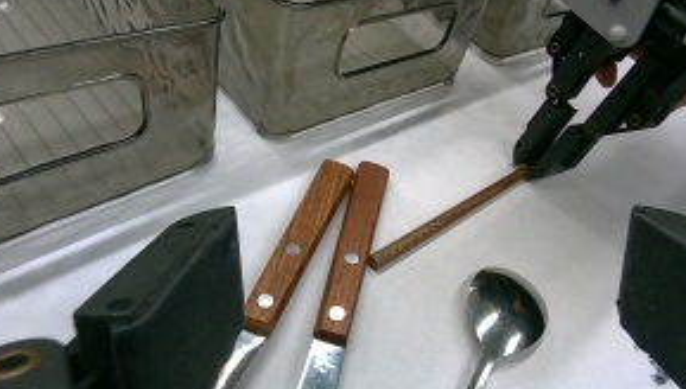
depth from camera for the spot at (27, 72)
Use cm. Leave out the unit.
16.2

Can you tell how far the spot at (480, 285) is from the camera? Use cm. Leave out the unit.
22.8

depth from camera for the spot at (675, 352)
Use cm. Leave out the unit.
7.9

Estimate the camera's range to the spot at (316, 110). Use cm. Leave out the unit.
26.8

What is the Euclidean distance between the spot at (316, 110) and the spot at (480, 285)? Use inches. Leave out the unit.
4.7

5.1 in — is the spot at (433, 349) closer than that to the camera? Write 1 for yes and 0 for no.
0

